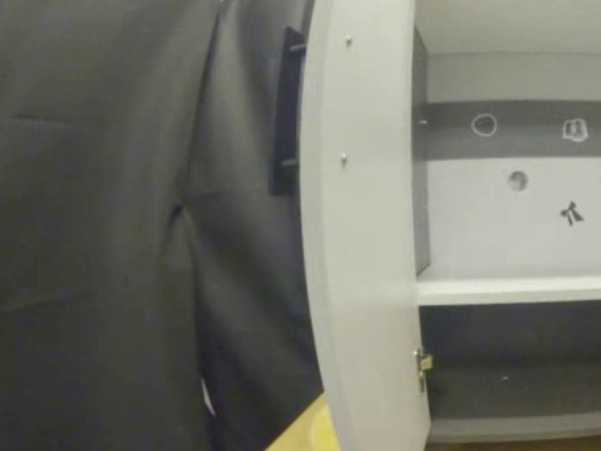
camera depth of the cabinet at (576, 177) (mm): 634
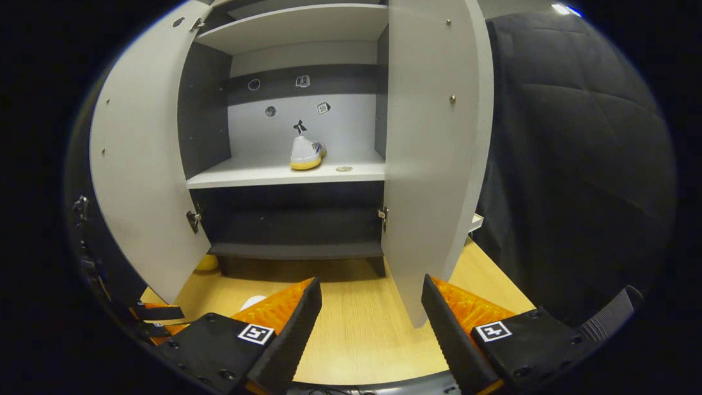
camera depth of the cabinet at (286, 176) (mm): 378
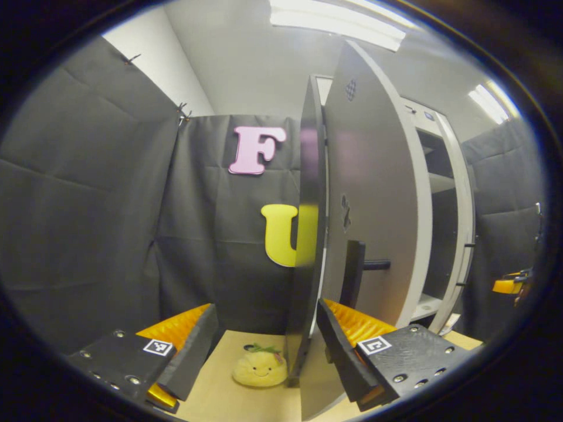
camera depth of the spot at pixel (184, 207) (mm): 838
